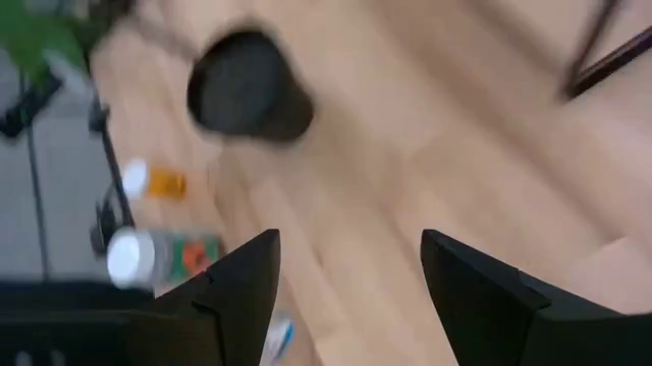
What margin of depth does the surface at (467, 137) have over the surface at (491, 289)? Answer in a sentence.
It's 243 mm farther away.
What margin of depth does the surface at (232, 189) have over the surface at (452, 125)? Answer in a sentence.
It's 108 mm farther away.
What margin of depth does the surface at (142, 134) have over the surface at (493, 24)? Answer in a sentence.
It's 218 mm farther away.
